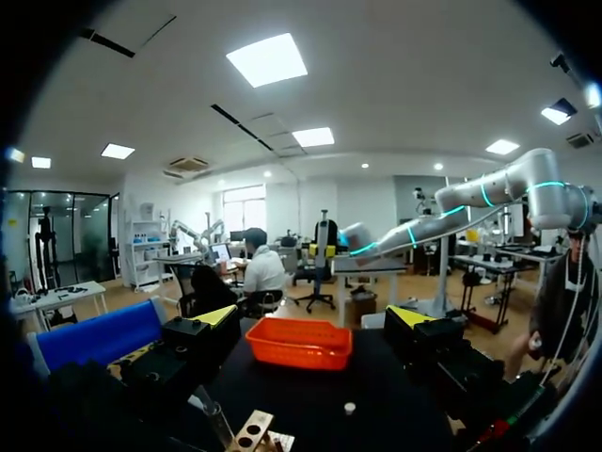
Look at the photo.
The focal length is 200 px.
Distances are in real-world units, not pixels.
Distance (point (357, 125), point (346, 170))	212 cm.
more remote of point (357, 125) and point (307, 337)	Point (357, 125).
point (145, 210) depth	331 cm.
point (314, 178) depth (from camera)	529 cm.
